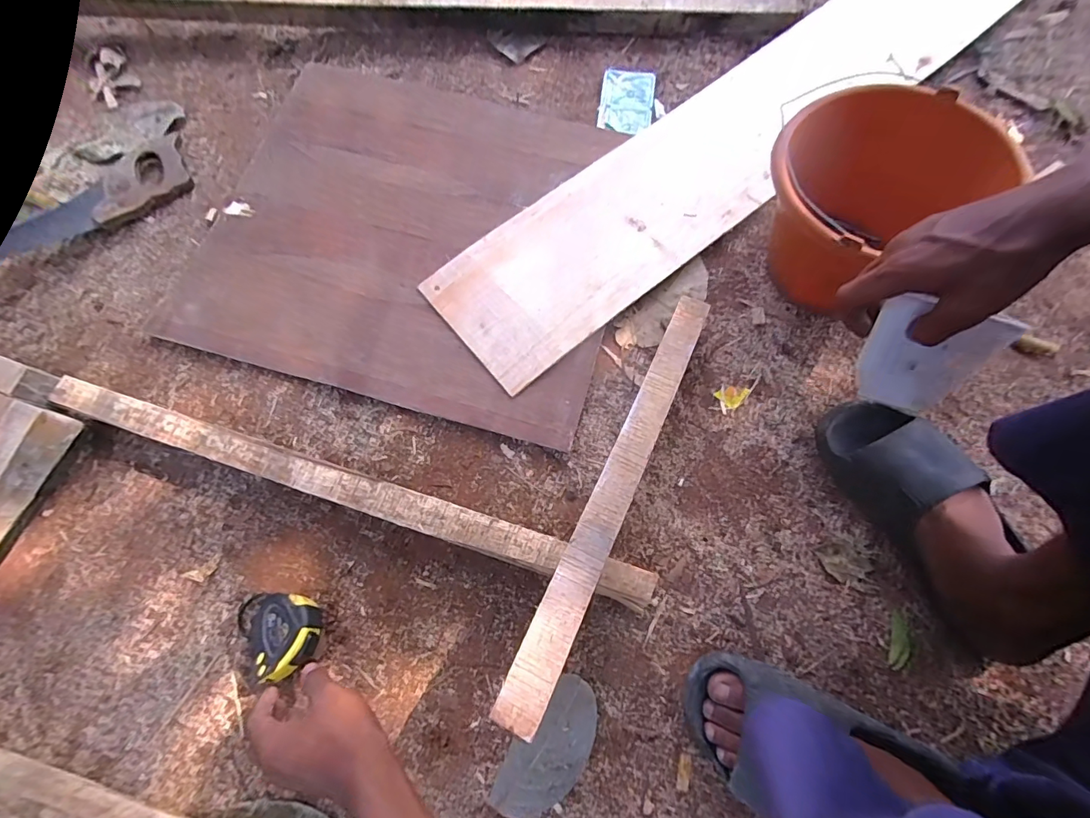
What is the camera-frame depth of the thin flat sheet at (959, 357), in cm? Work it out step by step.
Edge pixels: (882, 303), (1019, 340)
Physical span parallel to the image plane ≈ 11.6 cm
Apparent span = √((1019 − 882)² + (340 − 303)²) = 142 px
Focal length ≈ 470 px
Distance from the camera = focal length × physical span ÷ apparent span = 470 × 11.6 ÷ 142 = 38.4 cm
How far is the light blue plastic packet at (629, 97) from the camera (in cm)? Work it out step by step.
Edge pixels: (625, 70), (625, 134)
Physical span parallel to the image plane ≈ 10.3 cm
Apparent span = 134 − 70 = 64 px
Distance from the camera = focal length × physical span ÷ apparent span = 470 × 10.3 ÷ 64 = 75.6 cm
